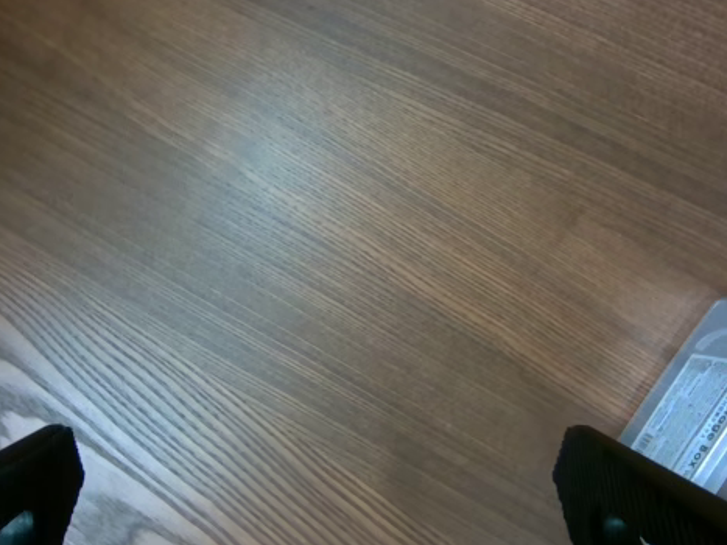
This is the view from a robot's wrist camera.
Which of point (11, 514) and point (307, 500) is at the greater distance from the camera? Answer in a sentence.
Point (307, 500) is the more distant one.

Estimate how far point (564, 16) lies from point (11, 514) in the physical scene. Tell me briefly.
Around 37.5 cm.

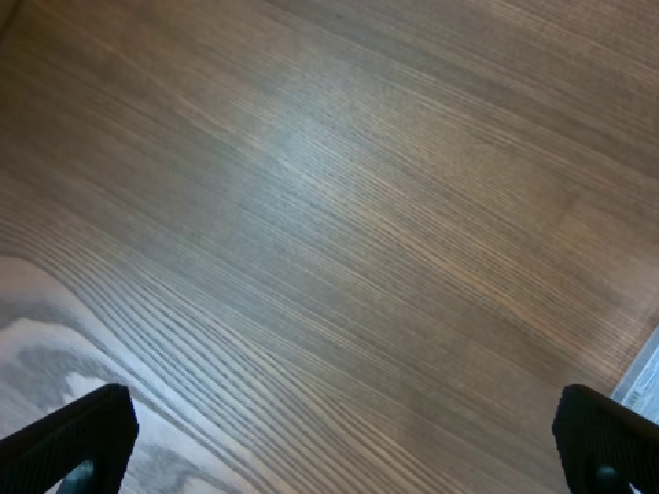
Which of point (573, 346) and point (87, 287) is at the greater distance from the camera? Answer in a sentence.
Point (87, 287) is the more distant one.

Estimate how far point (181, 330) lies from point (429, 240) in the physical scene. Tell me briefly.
Around 20.6 cm.

